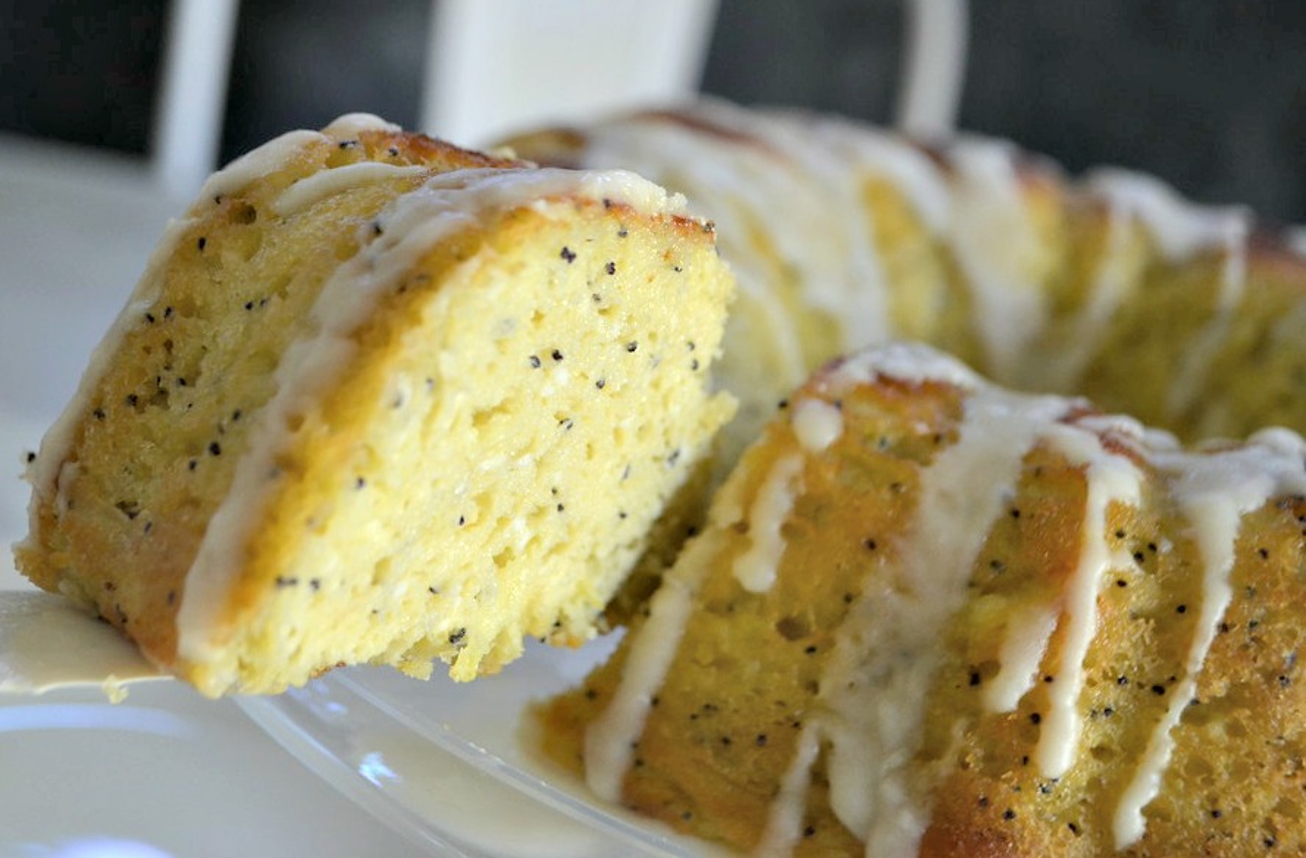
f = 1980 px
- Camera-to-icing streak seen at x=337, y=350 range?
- About 24.4cm.
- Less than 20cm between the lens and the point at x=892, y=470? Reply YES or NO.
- NO.
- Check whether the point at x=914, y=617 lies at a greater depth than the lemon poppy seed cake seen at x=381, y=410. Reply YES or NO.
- YES.
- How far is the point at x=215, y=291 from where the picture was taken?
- About 26.7cm.
